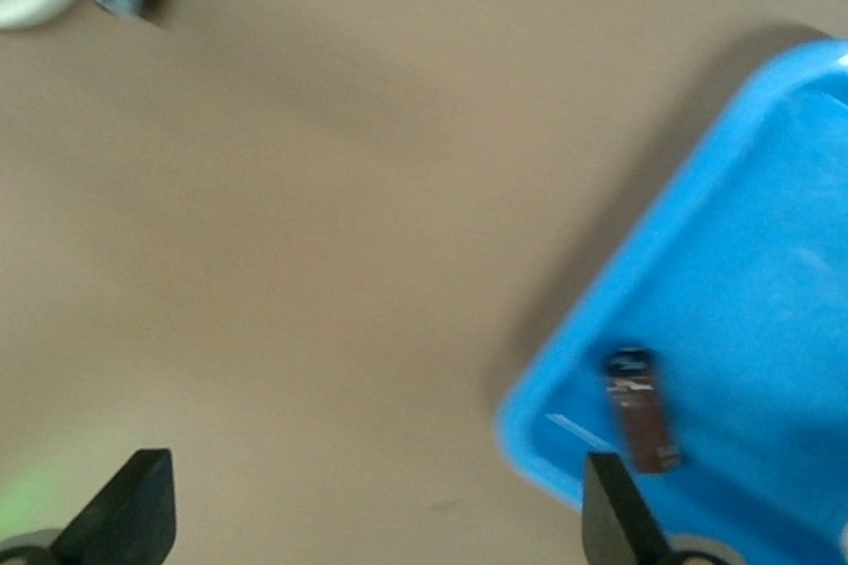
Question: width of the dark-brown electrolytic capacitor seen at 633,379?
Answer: 2.2 cm

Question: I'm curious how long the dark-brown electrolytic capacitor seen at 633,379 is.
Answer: 6.6 cm

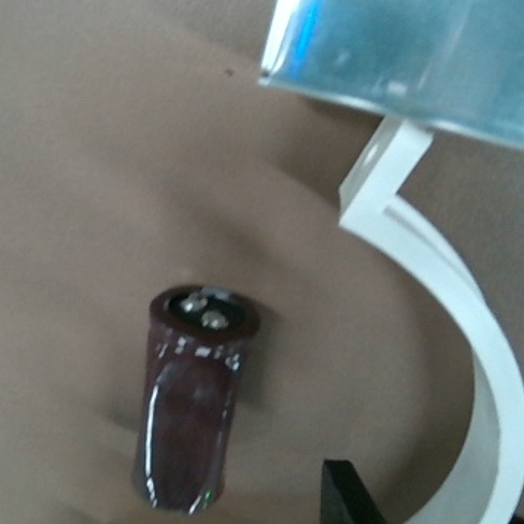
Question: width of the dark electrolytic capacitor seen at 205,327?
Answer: 2.4 cm

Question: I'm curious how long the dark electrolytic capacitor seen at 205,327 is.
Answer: 6.7 cm

